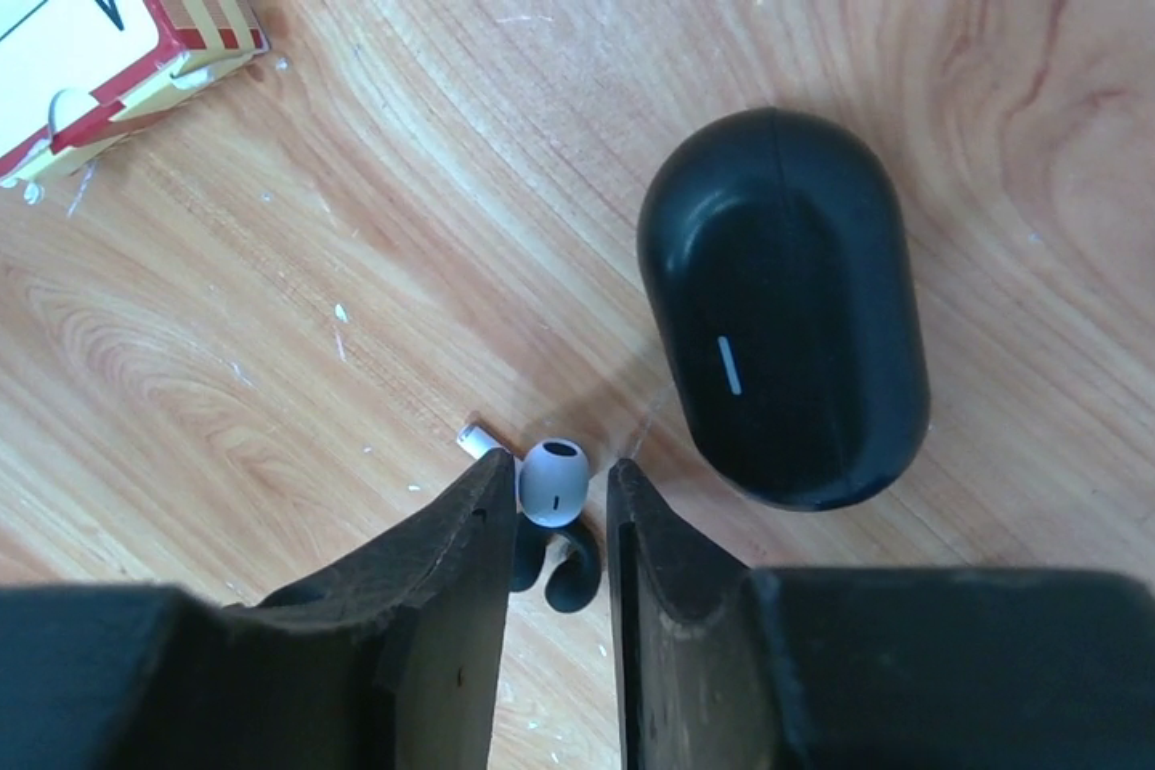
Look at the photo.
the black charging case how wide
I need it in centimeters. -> Roughly 3.8 cm.
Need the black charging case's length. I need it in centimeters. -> Roughly 6.4 cm.
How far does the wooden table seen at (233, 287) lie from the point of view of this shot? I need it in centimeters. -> Roughly 16.2 cm.
